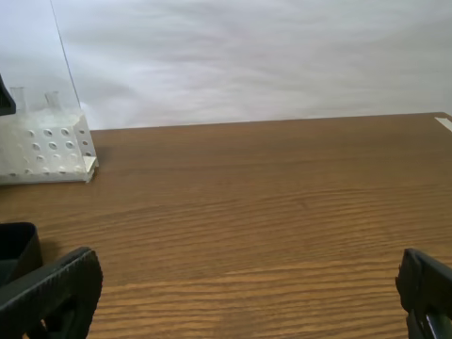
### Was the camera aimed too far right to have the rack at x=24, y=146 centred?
Yes

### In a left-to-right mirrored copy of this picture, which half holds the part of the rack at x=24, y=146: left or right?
Right

